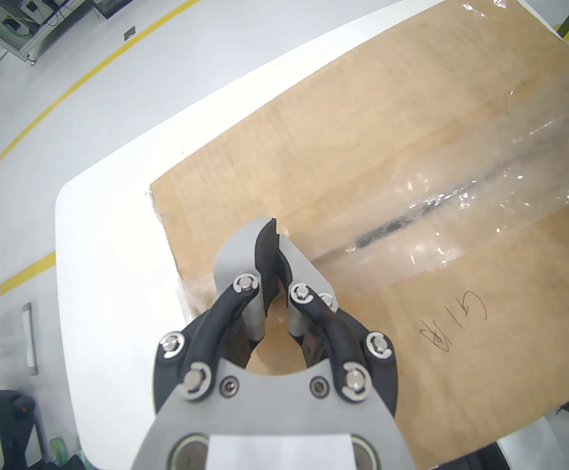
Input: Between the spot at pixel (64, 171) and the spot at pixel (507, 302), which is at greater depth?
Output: the spot at pixel (64, 171)
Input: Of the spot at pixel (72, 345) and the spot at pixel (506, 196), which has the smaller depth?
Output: the spot at pixel (506, 196)
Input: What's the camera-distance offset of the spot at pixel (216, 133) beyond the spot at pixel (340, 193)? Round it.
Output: 24 cm
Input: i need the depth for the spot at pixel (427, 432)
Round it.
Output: 10 cm
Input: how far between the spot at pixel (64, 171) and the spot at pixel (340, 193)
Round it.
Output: 211 cm
